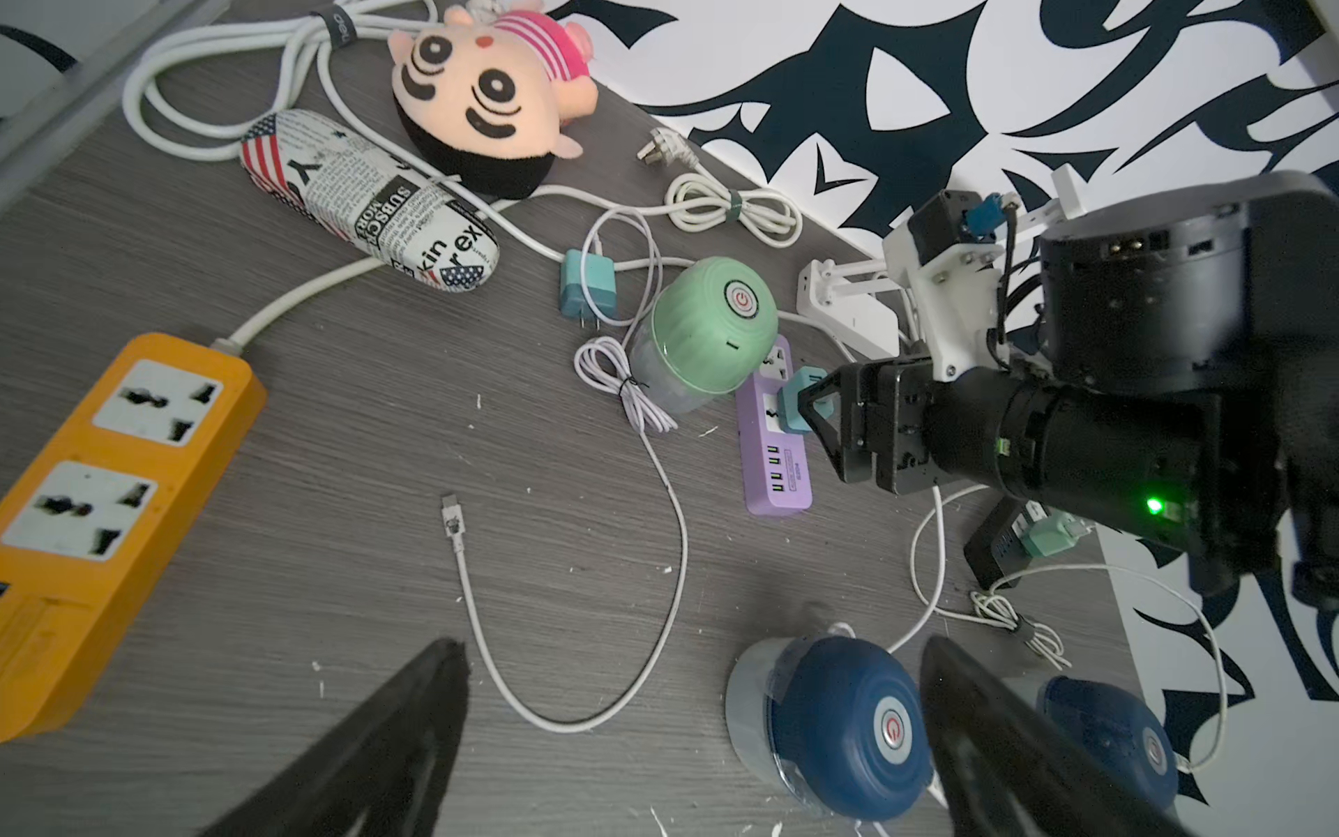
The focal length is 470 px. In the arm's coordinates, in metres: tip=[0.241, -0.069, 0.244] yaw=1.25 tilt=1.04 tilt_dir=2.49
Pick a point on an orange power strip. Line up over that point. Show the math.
Orange power strip: pixel (130, 465)
Where the gripper would land: (491, 665)
Offset right in the image ≈ -0.172 m
Offset up in the image ≈ 0.074 m
Image right, in the arm's axes = (cos(yaw), sin(yaw)) = (cos(1.25), sin(1.25)) = (0.315, 0.949)
Image up, in the arm's axes = (-sin(yaw), cos(yaw)) = (-0.949, 0.315)
Move = offset right · image right + offset up · image up = -0.172 · (0.315, 0.949) + 0.074 · (-0.949, 0.315) = (-0.124, -0.140) m
Target = tip + move = (0.241, -0.069) + (-0.124, -0.140) = (0.117, -0.209) m
Distance to move = √((-0.124)² + (-0.140)²) = 0.187 m
Lined up to begin with (within 0.02 m)? 0.187 ≥ 0.02, so no
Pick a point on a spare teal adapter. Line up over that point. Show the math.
Spare teal adapter: pixel (596, 285)
Where the gripper would land: (491, 665)
Offset right in the image ≈ 0.030 m
Offset up in the image ≈ 0.252 m
Image right, in the arm's axes = (cos(yaw), sin(yaw)) = (cos(1.25), sin(1.25)) = (0.315, 0.949)
Image up, in the arm's axes = (-sin(yaw), cos(yaw)) = (-0.949, 0.315)
Move = offset right · image right + offset up · image up = 0.030 · (0.315, 0.949) + 0.252 · (-0.949, 0.315) = (-0.230, 0.108) m
Target = tip + move = (0.241, -0.069) + (-0.230, 0.108) = (0.011, 0.039) m
Distance to move = √((-0.230)² + 0.108²) = 0.254 m
Lined up to begin with (within 0.02 m)? 0.254 ≥ 0.02, so no
